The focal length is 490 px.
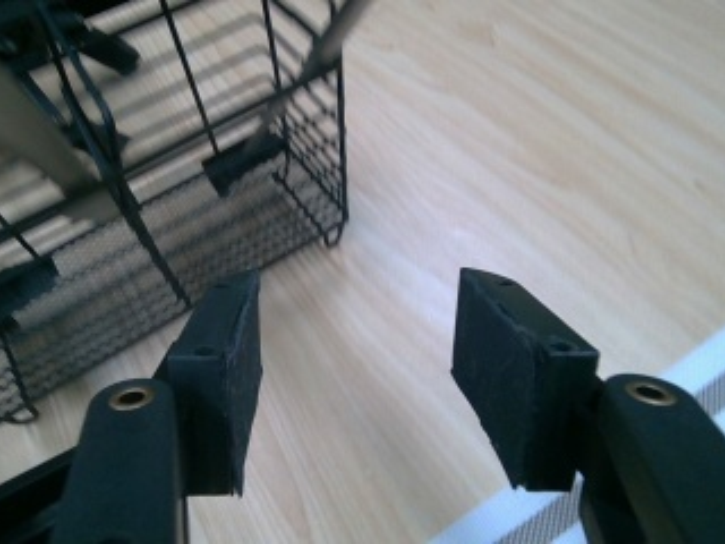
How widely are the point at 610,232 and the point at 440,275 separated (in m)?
0.10

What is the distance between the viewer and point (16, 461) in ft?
0.74

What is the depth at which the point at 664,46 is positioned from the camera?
0.38 metres

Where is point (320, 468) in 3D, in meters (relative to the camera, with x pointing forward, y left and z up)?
(0.225, 0.020, -0.090)

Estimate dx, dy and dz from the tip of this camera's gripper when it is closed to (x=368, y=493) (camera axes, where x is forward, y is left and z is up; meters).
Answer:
(0.107, -0.004, -0.092)

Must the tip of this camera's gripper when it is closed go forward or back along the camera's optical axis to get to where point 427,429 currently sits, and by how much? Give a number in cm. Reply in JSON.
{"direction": "forward", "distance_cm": 12.2}

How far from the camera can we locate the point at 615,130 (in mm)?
335

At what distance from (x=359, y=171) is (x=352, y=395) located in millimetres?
148

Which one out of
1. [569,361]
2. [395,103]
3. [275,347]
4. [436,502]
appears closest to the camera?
[569,361]

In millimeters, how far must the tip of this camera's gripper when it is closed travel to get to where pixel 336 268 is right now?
169

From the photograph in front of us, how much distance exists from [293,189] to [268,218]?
0.086ft

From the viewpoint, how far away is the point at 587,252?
286 mm

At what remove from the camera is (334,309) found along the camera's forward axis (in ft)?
0.88

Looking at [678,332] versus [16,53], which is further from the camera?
[16,53]

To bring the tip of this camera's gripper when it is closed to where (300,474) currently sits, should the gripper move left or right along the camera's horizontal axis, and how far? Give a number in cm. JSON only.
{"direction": "left", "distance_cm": 2.7}

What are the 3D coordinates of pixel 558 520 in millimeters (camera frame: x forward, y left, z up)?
(215, -82, -105)

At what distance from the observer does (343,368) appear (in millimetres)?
250

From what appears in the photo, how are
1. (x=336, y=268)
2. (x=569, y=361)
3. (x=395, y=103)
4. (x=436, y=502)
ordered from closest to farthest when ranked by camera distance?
(x=569, y=361) < (x=436, y=502) < (x=336, y=268) < (x=395, y=103)

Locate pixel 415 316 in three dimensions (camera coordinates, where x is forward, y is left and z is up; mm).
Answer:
(266, -28, -24)

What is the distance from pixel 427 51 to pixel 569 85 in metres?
0.11

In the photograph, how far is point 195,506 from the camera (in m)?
0.22

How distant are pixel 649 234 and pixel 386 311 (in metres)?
0.16

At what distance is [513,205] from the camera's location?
304 millimetres

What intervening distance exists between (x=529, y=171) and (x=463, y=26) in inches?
6.17

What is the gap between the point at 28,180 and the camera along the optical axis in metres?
0.32

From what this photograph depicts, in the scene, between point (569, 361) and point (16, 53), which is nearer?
point (569, 361)

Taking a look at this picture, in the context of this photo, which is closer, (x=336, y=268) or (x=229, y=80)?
(x=336, y=268)
